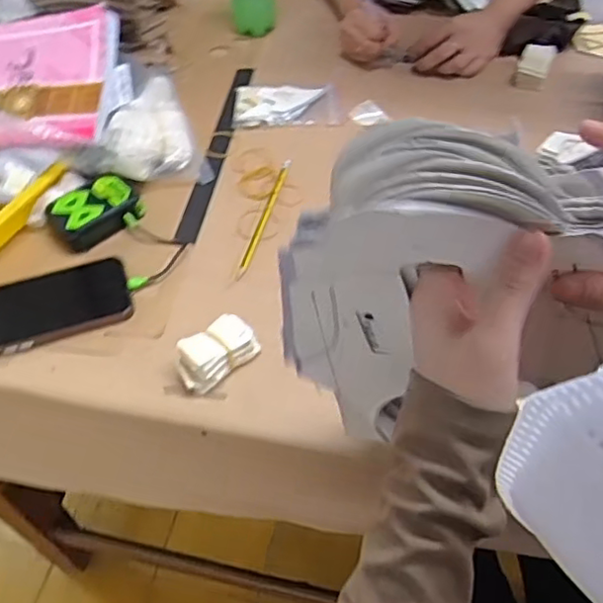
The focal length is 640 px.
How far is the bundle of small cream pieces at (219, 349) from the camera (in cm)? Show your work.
Edge pixels: (178, 375), (253, 330)
Physical size across the line of sight ~ 7.7 cm
Apparent size = sqrt((253 - 178)**2 + (375 - 330)**2) = 87 px
Depth = focal length * physical size / apparent size = 640 * 7.7 / 87 = 56.6 cm
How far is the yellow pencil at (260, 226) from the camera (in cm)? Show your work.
Edge pixels: (289, 161), (238, 278)
Physical size across the line of sight ~ 13.8 cm
Apparent size = sqrt((289 - 238)**2 + (278 - 161)**2) = 128 px
Depth = focal length * physical size / apparent size = 640 * 13.8 / 128 = 69.0 cm
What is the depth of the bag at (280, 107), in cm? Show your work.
Edge pixels: (233, 109), (339, 107)
Physical size across the line of sight ~ 13.2 cm
Apparent size = sqrt((339 - 233)**2 + (109 - 107)**2) = 106 px
Depth = focal length * physical size / apparent size = 640 * 13.2 / 106 = 79.7 cm
